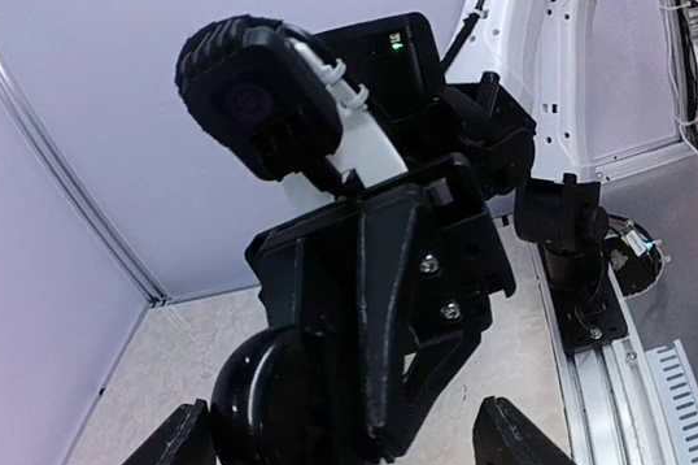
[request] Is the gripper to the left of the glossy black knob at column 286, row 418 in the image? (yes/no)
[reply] no
